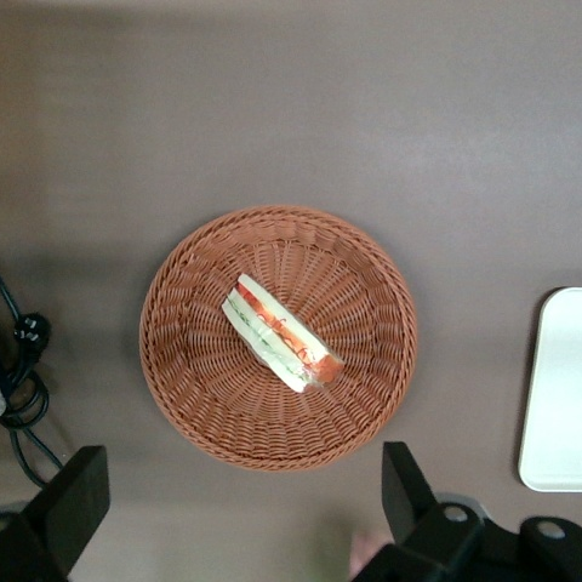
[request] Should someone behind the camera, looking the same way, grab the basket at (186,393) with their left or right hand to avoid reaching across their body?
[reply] left
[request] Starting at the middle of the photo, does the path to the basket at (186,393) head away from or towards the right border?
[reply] away from
